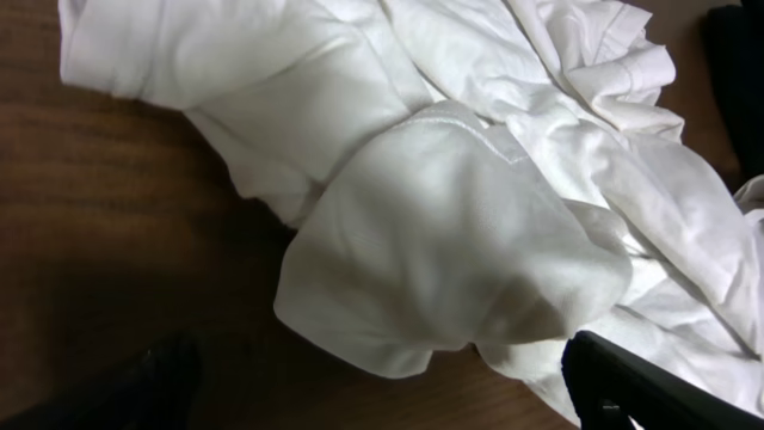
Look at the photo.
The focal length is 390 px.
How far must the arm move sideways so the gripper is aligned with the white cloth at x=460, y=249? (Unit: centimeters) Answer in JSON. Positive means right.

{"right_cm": 2.3}

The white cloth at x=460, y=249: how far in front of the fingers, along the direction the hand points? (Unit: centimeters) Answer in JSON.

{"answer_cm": 2.6}

